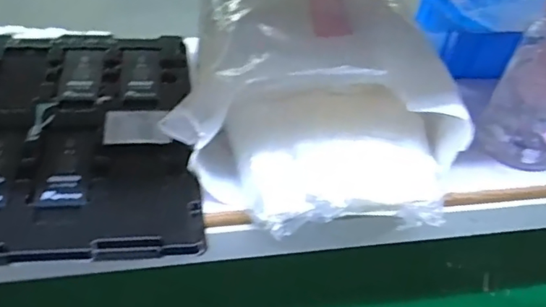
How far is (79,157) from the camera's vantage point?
478 millimetres

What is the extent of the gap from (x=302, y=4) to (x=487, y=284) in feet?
1.571

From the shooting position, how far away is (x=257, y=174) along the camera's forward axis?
0.455m

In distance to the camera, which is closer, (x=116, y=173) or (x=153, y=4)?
(x=116, y=173)

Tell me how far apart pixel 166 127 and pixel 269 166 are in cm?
9.3

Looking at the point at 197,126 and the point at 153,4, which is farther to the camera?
the point at 153,4

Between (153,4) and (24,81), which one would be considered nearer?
(24,81)

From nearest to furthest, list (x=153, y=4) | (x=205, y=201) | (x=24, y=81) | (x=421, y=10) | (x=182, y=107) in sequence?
(x=182, y=107)
(x=205, y=201)
(x=24, y=81)
(x=421, y=10)
(x=153, y=4)

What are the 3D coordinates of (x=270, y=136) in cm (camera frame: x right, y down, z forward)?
(-0.2, -1.5, 46.4)

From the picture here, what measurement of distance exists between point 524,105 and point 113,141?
0.383 metres

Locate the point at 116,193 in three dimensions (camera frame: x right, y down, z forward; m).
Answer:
(-0.129, 0.033, 0.447)

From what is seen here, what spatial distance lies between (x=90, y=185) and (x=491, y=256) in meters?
0.537

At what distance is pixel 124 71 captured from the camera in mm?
596

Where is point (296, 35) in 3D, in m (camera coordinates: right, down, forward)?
(0.019, -0.094, 0.444)

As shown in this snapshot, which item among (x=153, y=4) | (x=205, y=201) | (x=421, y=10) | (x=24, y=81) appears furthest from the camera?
(x=153, y=4)

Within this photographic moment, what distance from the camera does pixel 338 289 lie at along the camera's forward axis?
734 millimetres

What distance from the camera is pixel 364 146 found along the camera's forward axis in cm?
46.3

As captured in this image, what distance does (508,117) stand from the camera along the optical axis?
21.25 inches

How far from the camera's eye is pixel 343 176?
453mm

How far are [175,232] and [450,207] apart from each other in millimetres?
259

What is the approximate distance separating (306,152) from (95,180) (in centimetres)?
17.9

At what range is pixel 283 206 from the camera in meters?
0.443

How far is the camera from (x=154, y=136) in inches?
19.98
